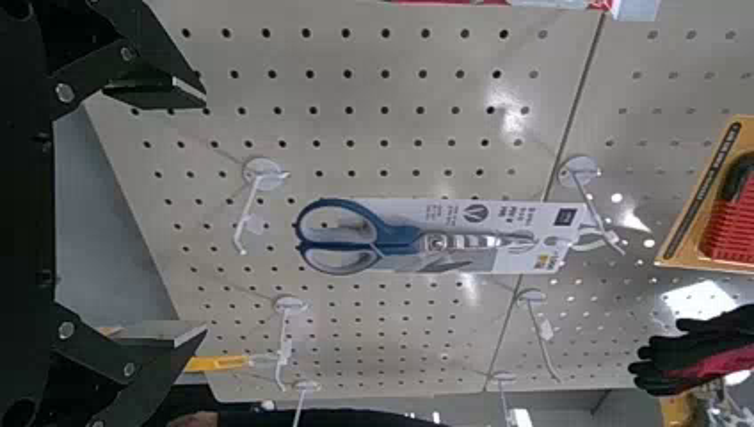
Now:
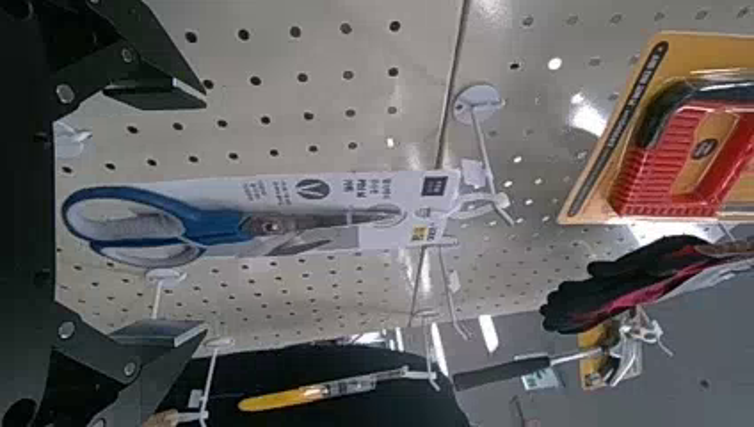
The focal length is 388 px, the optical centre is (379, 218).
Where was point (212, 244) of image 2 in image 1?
[388, 254]
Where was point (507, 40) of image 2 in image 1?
[606, 123]
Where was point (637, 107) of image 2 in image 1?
[720, 169]
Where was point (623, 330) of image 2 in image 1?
[712, 412]
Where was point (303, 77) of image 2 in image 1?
[452, 142]
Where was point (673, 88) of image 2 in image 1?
[748, 156]
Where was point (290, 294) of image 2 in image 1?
[387, 336]
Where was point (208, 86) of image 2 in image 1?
[384, 144]
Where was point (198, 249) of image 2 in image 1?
[375, 258]
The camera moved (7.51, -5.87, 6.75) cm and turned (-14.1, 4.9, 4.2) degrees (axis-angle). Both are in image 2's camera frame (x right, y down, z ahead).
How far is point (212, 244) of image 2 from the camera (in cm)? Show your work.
Same point in image 1: (388, 254)
Lens distortion: small
Corrected for the turn = (388, 254) rotated by (14.1, -4.9, -4.2) degrees = (354, 158)
Disparity in x = 354 − 212 = 142 px
Pixels from centre = 354 − 379 = -25 px
Depth = (focal length × move right − pixels from centre × move ahead) ÷ disparity = (388 × 7.51 − (-25) × 6.75) ÷ 142 = (2913.88 − (-168.75)) ÷ 142 = 3082.63 ÷ 142 = 21.7 cm
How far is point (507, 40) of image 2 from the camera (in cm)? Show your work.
Same point in image 1: (606, 123)
Lens distortion: small
Corrected for the turn = (606, 123) rotated by (14.1, -4.9, -4.2) degrees = (572, 3)
Disparity in x = 572 − 507 = 65 px
Pixels from centre = 572 − 379 = 193 px
Depth = (focal length × move right − pixels from centre × move ahead) ÷ disparity = (388 × 7.51 − 193 × 6.75) ÷ 65 = (2913.88 − 1302.75) ÷ 65 = 1611.13 ÷ 65 = 24.8 cm
